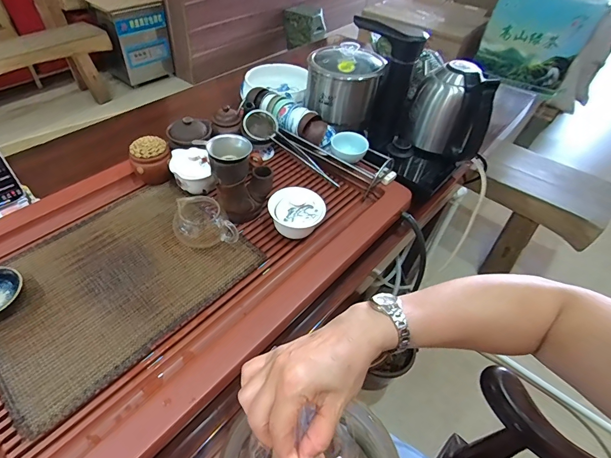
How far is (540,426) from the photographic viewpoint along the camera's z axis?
1.614 feet

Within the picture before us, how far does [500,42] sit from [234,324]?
1942 mm

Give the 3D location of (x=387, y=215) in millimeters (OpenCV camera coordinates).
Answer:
(154, -26, 685)

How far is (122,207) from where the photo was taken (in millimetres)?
607

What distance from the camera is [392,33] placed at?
75.5 cm

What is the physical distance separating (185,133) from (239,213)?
0.202 m

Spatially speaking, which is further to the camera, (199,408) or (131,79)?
(131,79)

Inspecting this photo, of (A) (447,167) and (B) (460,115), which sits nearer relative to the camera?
(B) (460,115)

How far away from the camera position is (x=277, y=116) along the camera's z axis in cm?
74.0

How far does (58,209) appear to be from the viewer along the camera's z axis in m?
0.609

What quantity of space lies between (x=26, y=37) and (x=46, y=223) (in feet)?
7.576

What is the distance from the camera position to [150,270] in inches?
20.70

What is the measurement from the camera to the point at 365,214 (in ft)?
2.196

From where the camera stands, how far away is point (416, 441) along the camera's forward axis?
47.05 inches

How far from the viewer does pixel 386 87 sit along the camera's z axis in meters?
0.809

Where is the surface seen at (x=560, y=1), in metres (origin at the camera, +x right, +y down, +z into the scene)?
(1.150, -1.034, 1.712)

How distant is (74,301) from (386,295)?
0.431 m

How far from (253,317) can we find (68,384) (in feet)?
0.803

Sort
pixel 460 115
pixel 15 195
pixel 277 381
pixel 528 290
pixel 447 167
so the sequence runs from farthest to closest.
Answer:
pixel 447 167 → pixel 460 115 → pixel 15 195 → pixel 528 290 → pixel 277 381

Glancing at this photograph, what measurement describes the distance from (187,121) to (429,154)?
0.527 meters

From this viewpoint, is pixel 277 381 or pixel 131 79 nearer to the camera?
pixel 277 381

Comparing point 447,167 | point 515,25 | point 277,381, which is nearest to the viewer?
point 277,381

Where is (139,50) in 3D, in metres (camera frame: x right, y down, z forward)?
(-1.173, -1.260, 2.378)
